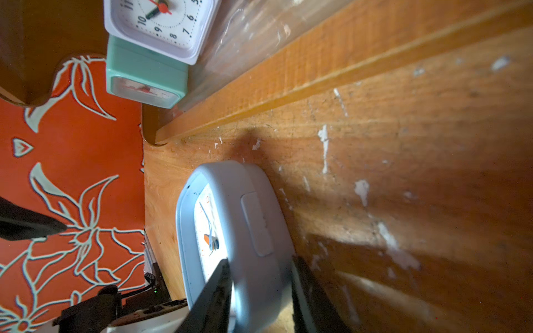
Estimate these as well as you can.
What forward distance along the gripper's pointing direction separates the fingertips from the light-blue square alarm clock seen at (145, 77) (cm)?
10.5

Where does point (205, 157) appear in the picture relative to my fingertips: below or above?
above

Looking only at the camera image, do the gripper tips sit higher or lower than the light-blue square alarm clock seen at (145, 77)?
lower

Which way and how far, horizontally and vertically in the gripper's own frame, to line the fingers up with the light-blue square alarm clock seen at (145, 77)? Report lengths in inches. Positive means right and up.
(-3.8, 3.1)

